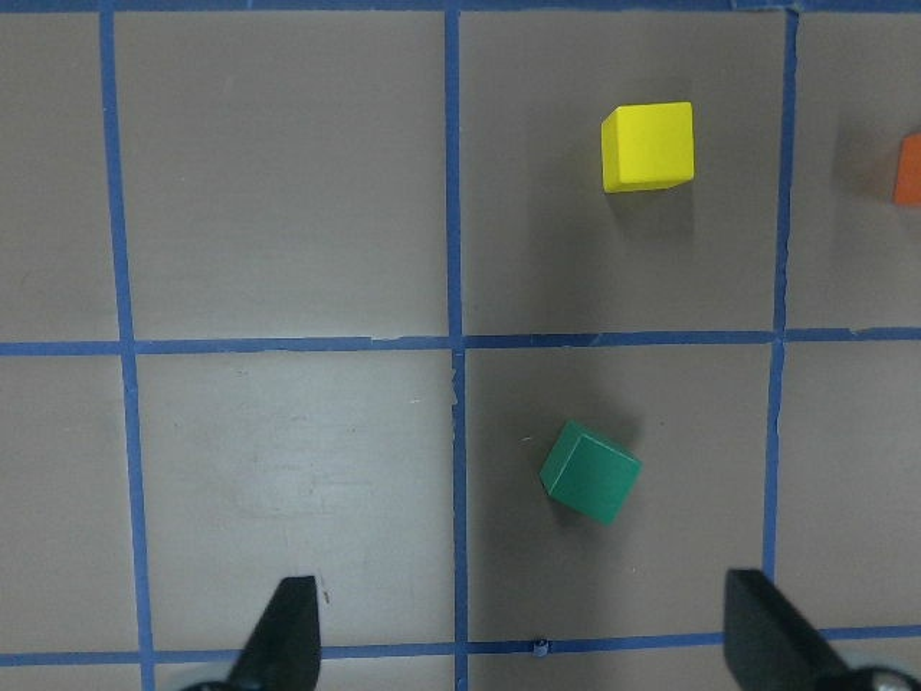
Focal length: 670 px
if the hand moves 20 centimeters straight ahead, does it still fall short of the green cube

yes

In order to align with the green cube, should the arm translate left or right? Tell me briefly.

Right, I think.

